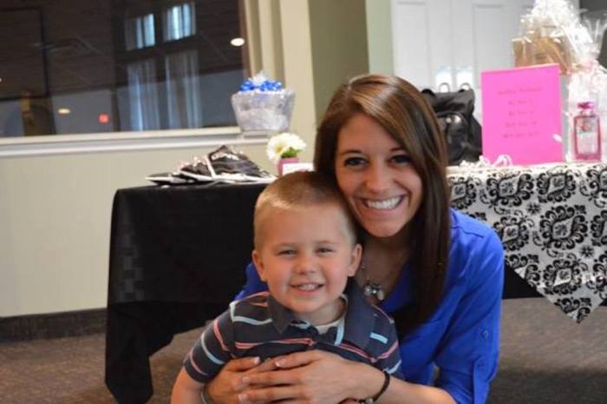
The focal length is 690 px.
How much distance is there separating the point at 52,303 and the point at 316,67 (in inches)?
75.5

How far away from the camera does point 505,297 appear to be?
5.04 ft

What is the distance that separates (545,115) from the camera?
1.63 meters

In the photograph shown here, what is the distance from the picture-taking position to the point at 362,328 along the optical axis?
3.54 feet

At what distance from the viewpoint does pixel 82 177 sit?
11.7 feet

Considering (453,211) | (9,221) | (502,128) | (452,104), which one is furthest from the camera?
(9,221)

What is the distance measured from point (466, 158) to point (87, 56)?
2.72m

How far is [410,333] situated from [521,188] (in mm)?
451

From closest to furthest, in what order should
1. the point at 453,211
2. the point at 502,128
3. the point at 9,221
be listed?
the point at 453,211 < the point at 502,128 < the point at 9,221

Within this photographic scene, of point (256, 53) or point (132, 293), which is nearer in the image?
point (132, 293)

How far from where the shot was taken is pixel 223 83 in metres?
4.18

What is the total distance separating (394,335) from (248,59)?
3170mm

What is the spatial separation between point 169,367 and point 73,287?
3.50ft

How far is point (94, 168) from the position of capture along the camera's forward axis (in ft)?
11.8

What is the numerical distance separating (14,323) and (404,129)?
3.01 metres

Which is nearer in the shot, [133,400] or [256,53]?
[133,400]

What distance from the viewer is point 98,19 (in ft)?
13.0

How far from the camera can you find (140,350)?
1.79 m

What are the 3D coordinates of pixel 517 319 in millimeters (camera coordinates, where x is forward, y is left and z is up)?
(3318, -1027, -562)

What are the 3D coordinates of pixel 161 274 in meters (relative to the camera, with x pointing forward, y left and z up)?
(1.76, 0.36, -0.18)

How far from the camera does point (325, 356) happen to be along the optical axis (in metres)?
1.07

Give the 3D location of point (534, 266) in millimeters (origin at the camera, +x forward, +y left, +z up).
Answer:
(1455, -487, -135)

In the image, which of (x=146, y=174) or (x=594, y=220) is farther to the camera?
(x=146, y=174)
